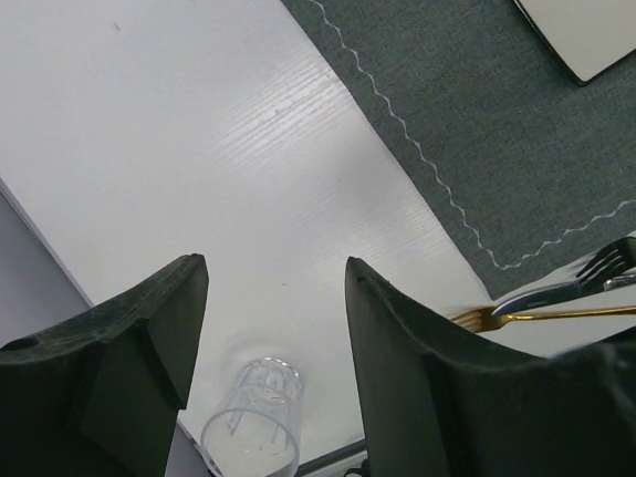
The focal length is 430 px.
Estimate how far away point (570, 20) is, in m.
0.304
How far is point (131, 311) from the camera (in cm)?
9.2
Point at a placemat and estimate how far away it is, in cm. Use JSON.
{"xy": [519, 155], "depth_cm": 34.3}
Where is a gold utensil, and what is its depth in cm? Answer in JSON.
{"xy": [477, 321], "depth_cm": 38.1}
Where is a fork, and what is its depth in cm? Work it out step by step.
Position in the image: (615, 258)
Opposite edges: (601, 251), (616, 276)
Span in the image = √((616 - 601)² + (276 - 251)²) = 29 px
Physical span ≈ 2.4 cm
Distance from the camera = focal length · physical span / span in the image = 430 · 2.4 / 29 = 35.6 cm
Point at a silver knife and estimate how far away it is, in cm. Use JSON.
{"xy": [551, 294], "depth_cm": 36.3}
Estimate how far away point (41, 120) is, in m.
0.408
